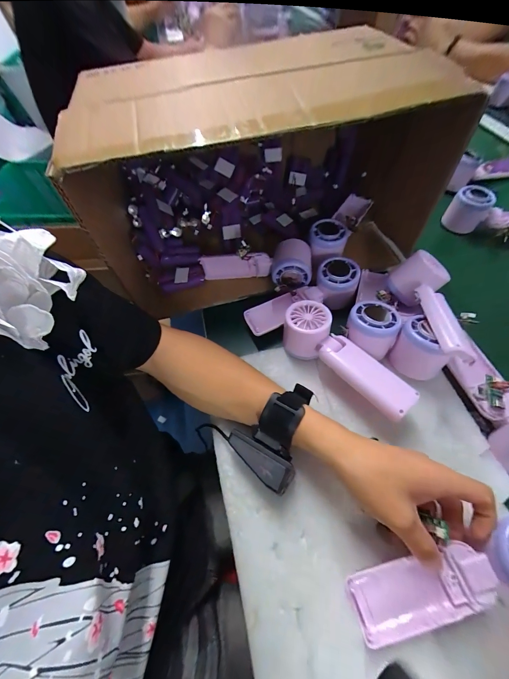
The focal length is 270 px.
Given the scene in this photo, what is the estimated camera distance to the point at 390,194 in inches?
20.79

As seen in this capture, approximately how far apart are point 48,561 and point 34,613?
0.023 meters

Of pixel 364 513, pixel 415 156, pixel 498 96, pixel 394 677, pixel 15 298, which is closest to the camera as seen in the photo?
pixel 394 677

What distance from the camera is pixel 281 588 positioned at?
231mm

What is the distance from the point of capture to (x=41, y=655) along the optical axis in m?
0.149

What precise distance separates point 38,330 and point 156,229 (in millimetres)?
273

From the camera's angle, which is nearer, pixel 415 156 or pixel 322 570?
pixel 322 570

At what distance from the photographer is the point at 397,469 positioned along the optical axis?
0.215 m

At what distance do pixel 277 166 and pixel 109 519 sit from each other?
1.776ft

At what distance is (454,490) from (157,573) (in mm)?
282

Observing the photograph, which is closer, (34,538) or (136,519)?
(34,538)

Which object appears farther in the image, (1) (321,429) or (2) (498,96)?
(2) (498,96)

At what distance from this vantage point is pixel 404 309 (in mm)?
357

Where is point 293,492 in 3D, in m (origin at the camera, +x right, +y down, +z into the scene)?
(0.039, 0.152, 0.269)

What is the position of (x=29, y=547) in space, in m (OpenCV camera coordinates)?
(-0.134, 0.124, 0.161)

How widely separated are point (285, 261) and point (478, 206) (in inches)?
13.96

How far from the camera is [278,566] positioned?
0.240m

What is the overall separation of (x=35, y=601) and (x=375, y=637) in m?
0.237

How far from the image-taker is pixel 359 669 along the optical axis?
0.658 ft

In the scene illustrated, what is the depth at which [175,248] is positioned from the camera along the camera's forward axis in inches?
17.61

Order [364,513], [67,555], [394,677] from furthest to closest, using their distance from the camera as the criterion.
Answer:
[364,513]
[67,555]
[394,677]

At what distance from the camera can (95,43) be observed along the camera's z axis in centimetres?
58.6

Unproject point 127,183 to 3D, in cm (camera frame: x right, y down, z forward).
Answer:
(-20.8, -25.5, 44.2)
